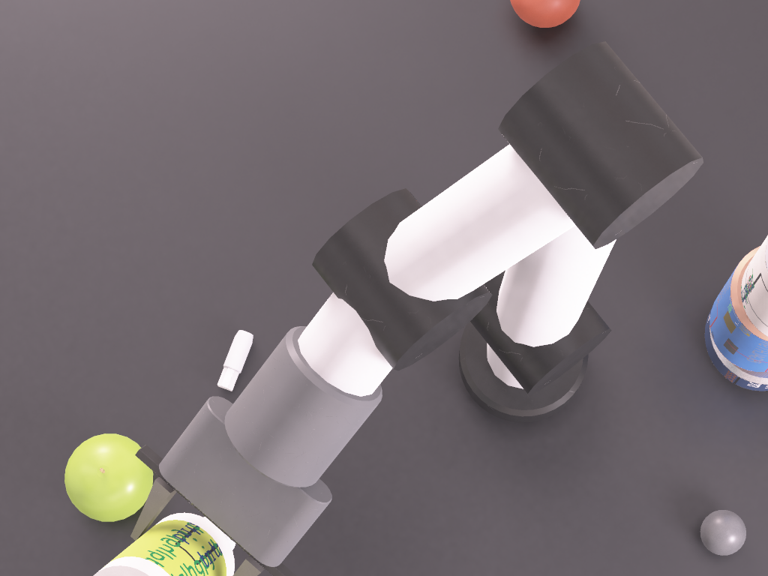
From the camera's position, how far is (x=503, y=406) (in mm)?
1561

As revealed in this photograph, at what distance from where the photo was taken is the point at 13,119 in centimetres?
165.3

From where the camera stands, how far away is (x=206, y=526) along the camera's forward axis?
1.354 m

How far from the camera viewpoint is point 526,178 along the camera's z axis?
1104mm

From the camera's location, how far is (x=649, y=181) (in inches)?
41.49

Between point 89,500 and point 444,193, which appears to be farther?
point 89,500

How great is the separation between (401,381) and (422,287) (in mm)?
413

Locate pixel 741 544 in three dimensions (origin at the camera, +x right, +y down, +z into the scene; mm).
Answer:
(264, 190, 1547)

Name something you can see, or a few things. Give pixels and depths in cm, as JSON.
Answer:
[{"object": "bottle", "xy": [176, 550], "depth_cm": 131.3}]

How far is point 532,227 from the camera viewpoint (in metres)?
1.122

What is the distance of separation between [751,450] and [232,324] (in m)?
0.408

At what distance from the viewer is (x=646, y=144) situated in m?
1.059

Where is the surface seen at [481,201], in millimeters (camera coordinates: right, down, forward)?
(53, -47, 1134)

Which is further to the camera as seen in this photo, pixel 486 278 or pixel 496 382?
pixel 496 382

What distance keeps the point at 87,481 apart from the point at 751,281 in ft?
1.639

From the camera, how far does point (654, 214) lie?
5.348 feet

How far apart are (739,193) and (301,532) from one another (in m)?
0.518

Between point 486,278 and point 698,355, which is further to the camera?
point 698,355
